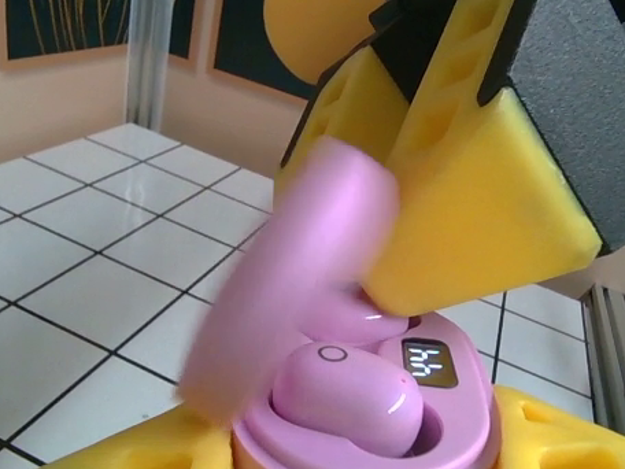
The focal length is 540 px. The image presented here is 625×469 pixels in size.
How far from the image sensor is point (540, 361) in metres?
0.555

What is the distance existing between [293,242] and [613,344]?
658 millimetres

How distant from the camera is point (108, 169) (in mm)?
700

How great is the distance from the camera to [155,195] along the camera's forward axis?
670mm

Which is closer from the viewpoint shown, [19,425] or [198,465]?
[198,465]

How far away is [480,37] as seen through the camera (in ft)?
0.304

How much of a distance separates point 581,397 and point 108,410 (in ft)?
1.408

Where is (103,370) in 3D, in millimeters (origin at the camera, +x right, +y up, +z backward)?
(-159, -104, -424)

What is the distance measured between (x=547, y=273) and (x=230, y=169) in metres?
0.719

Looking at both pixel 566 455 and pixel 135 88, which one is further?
pixel 135 88

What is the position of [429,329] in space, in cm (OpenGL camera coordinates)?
(2.1, -1.7, -9.6)

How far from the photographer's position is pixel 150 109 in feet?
2.835

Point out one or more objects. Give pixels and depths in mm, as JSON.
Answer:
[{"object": "small lit screen", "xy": [426, 362], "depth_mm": 84}, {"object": "lid", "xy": [303, 276], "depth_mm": 70}]

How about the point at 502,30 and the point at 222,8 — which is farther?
the point at 222,8

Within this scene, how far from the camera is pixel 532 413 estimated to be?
0.078 m

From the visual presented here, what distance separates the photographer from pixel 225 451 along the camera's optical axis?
0.071 m

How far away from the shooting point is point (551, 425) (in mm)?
73

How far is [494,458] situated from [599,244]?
4.1 centimetres
